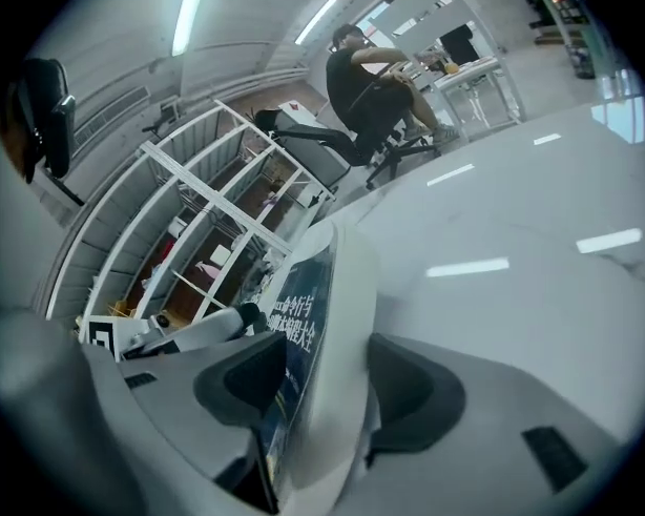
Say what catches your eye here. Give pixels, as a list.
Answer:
- thick page block [316,309]

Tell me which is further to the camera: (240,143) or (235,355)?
(240,143)

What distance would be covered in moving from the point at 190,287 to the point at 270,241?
1.074m

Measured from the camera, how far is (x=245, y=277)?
5.909ft

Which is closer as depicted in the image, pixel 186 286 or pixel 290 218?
pixel 186 286

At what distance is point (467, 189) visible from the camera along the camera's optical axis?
0.119m

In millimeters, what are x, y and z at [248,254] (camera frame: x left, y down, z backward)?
(925, -38, -1877)

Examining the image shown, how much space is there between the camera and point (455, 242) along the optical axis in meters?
0.111

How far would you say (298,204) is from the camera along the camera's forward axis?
236.7 cm

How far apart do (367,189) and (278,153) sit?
5.870ft

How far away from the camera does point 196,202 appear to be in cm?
150.6

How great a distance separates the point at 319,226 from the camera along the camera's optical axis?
42.6 cm

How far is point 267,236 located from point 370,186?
3.421 feet

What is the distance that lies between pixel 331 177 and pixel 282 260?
71.03 inches

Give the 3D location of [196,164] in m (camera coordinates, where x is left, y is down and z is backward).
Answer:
(1.169, -0.860, -1.115)

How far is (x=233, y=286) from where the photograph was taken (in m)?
1.707

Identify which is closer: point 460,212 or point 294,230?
point 460,212

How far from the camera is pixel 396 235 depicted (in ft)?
0.582
